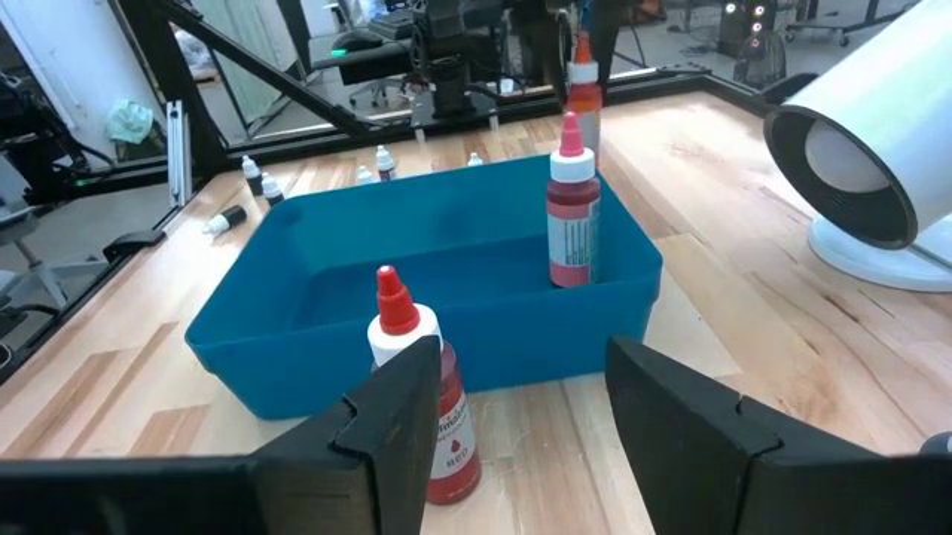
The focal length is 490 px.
- Tell me the sideways offset of the blue tray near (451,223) relative to the end effector.
- 3.1 cm left.
- Is the white cap near (384,344) leftwards compared to the claw? Write 1 for yes and 0 for no.
- 1
- The red-capped bottle near (405,321) right of the gripper? Write 1 for yes and 0 for no.
- 0
- From the fingertips, how far forward (along the gripper axis) is the red-capped bottle near (405,321)?
- About 6.0 cm.
